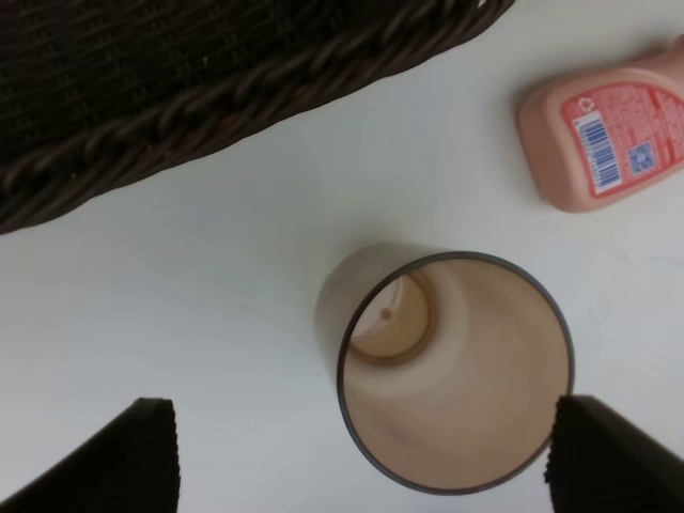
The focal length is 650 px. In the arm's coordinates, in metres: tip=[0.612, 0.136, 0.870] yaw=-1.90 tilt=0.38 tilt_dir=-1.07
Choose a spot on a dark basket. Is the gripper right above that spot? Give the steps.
Dark basket: at (160, 117)
Spot straight below the gripper: (261, 292)
Offset right in the picture ~ -0.036 m
Offset up in the picture ~ 0.061 m
Picture right, in the arm's axes = (cos(yaw), sin(yaw)) = (cos(-1.90), sin(-1.90)) = (-0.323, -0.946)
Picture up, in the arm's axes = (-sin(yaw), cos(yaw)) = (0.946, -0.323)
Move = offset right * picture right + offset up * picture up = -0.036 * (-0.323, -0.946) + 0.061 * (0.946, -0.323) = (0.069, 0.014) m
Goal = tip + move = (0.612, 0.136) + (0.069, 0.014) = (0.681, 0.150) m
Distance to move = sqrt(0.069**2 + 0.014**2) = 0.070 m
Lined up (within 0.02 m)? 0.070 >= 0.02, so no
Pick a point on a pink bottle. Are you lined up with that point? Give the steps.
Pink bottle: at (605, 133)
Spot straight below the gripper: (261, 292)
Offset right in the picture ~ 0.129 m
Offset up in the picture ~ 0.062 m
Picture right, in the arm's axes = (cos(yaw), sin(yaw)) = (cos(-1.90), sin(-1.90)) = (-0.323, -0.946)
Picture up, in the arm's axes = (-sin(yaw), cos(yaw)) = (0.946, -0.323)
Move = offset right * picture right + offset up * picture up = 0.129 * (-0.323, -0.946) + 0.062 * (0.946, -0.323) = (0.017, -0.142) m
Goal = tip + move = (0.612, 0.136) + (0.017, -0.142) = (0.629, -0.006) m
Distance to move = sqrt(0.017**2 + (-0.142)**2) = 0.143 m
Lined up (within 0.02 m)? 0.143 >= 0.02, so no
